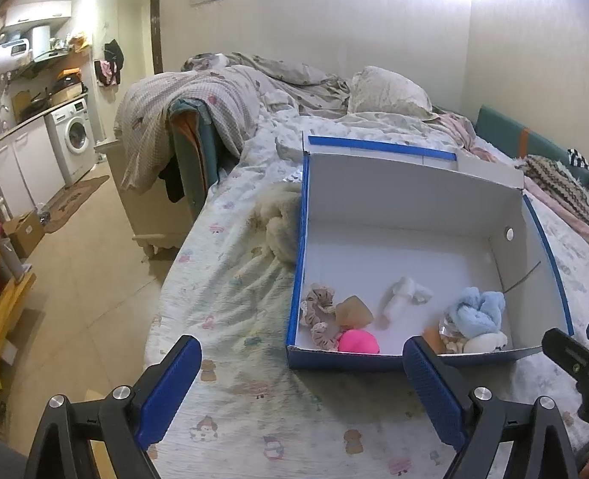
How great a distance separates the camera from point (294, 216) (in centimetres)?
37.3

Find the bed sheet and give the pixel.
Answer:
(237, 297)

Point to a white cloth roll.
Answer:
(401, 297)

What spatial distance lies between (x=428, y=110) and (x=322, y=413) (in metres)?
1.313

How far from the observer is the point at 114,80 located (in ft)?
6.869

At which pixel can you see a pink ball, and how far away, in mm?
[358,342], 262 mm

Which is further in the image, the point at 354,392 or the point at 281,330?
the point at 281,330

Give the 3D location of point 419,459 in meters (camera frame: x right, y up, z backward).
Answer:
(0.126, -0.218, -0.172)

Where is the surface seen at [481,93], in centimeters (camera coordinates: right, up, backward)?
(125.3, 103.8, -125.3)

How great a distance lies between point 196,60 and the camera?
0.936 m

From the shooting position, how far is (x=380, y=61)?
1.383 m

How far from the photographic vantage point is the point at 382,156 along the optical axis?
51.5cm

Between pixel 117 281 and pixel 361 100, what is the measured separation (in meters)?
1.398

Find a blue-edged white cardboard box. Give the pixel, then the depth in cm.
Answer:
[407, 194], 33.5 cm

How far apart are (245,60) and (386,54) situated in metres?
0.903

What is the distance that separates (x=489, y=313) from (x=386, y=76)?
1.250 metres

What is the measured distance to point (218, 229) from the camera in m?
0.425

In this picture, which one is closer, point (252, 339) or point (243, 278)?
point (252, 339)

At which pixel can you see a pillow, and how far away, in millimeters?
(386, 90), 1065 millimeters

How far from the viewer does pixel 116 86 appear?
2.256m

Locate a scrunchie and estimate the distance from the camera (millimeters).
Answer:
[316, 303], 300 millimeters

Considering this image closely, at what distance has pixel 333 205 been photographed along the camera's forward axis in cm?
37.1

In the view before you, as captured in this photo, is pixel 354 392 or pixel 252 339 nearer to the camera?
pixel 354 392
